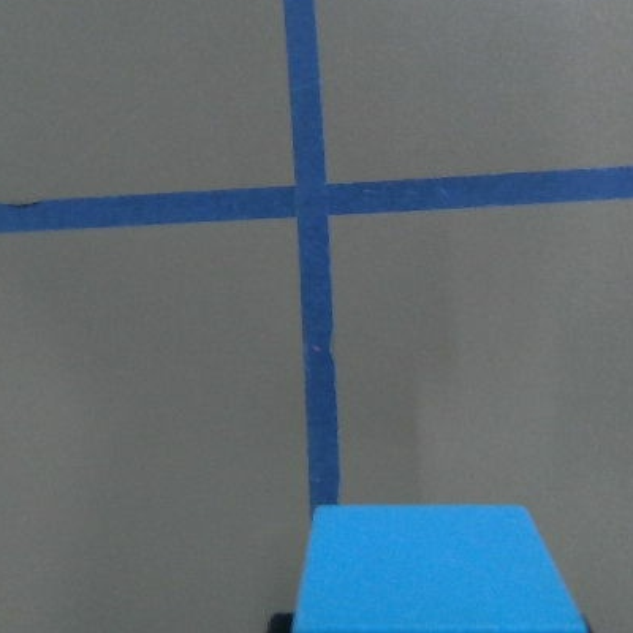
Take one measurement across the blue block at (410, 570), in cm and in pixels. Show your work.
Physical span ~ 4.6 cm
Edges: (304, 570), (556, 570)
Span in pixels = 556 - 304 = 252 px
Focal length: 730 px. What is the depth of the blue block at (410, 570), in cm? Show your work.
Distance = focal length * physical span / span in pixels = 730 * 4.6 / 252 = 13.3 cm
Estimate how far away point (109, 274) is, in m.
0.238
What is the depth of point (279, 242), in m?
0.235
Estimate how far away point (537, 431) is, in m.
0.228
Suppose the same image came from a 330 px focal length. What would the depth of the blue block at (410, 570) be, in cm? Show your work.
Distance = focal length * physical span / span in pixels = 330 * 4.6 / 252 = 6.0 cm
